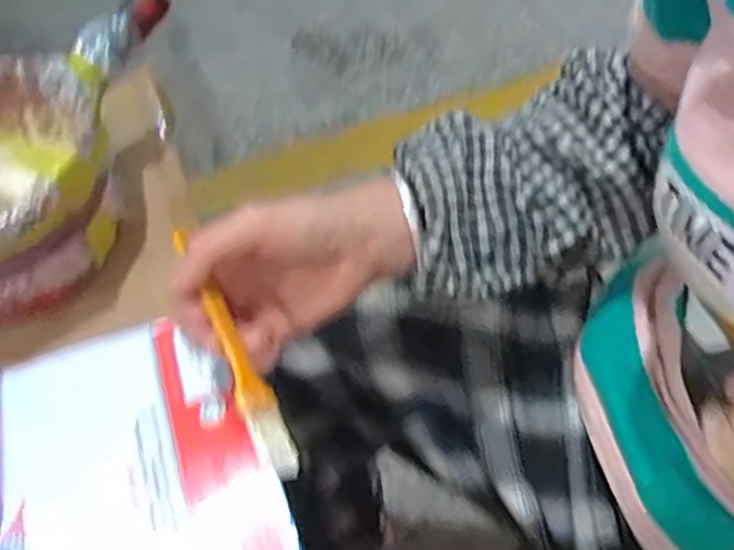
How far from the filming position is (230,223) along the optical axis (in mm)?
325

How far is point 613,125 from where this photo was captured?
0.351 m

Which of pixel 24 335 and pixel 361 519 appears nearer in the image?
pixel 24 335

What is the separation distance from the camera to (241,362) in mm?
303

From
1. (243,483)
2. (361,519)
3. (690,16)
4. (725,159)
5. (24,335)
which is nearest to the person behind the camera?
(725,159)

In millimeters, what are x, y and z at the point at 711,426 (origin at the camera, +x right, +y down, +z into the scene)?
(161, 71, 300)

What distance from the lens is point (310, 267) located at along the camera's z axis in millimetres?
340

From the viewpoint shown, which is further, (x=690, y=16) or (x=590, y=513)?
(x=590, y=513)

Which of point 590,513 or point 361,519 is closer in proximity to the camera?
point 590,513

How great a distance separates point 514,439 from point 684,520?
12.9 centimetres

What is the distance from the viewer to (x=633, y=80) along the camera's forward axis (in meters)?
0.348

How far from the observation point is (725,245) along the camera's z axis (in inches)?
8.37

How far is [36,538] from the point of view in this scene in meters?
0.349

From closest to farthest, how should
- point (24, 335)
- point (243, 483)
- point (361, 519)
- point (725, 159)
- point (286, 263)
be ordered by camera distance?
point (725, 159), point (286, 263), point (243, 483), point (24, 335), point (361, 519)

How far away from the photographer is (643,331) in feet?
1.243

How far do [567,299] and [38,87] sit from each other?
44.1 cm

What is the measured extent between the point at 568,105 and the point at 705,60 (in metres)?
0.146

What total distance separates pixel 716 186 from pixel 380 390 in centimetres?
30.8

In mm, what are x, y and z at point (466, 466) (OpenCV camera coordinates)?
(70, 136, 457)

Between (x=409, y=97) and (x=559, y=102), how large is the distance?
1413 millimetres

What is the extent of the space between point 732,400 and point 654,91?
16.3 centimetres

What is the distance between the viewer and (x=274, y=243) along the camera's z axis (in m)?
0.331

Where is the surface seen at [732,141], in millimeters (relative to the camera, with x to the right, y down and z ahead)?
(116, -43, 205)
